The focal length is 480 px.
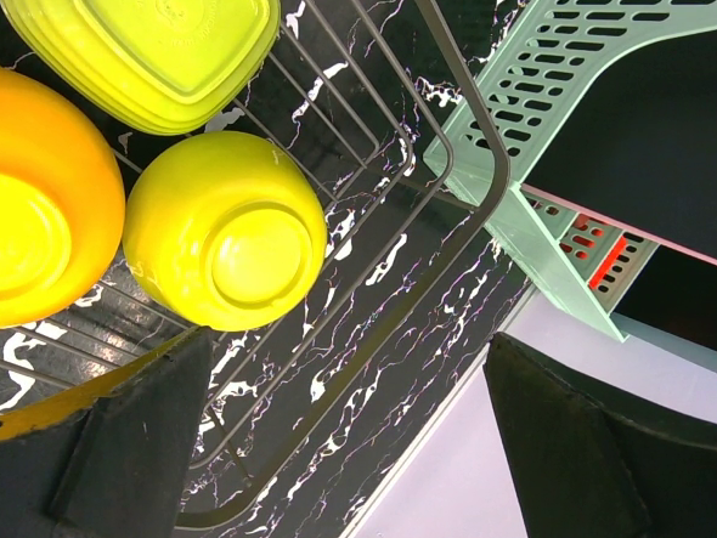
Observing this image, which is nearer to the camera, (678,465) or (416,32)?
(678,465)

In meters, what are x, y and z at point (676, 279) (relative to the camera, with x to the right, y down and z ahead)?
(0.309, 0.011, 0.464)

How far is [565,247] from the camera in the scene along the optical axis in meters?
0.443

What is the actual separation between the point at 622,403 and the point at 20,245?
192mm

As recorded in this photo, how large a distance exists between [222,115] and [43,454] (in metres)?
0.236

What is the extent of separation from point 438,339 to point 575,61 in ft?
0.890

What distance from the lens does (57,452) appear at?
71mm

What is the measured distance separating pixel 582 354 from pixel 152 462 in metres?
0.539

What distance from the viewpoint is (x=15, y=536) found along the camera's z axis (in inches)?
2.51

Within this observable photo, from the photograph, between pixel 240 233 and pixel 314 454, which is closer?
pixel 240 233

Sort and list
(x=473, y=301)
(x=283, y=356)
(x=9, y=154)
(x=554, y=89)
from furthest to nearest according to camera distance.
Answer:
(x=473, y=301) → (x=283, y=356) → (x=554, y=89) → (x=9, y=154)

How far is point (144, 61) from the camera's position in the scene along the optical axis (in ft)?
0.594

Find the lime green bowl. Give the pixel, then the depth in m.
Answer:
(140, 44), 0.178 m

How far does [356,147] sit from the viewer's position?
13.08 inches

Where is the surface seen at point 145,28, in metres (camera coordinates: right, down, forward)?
(-0.079, -0.090, 0.176)

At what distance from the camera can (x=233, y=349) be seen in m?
0.343

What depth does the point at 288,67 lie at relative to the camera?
282 millimetres

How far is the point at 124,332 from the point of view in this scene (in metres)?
0.291
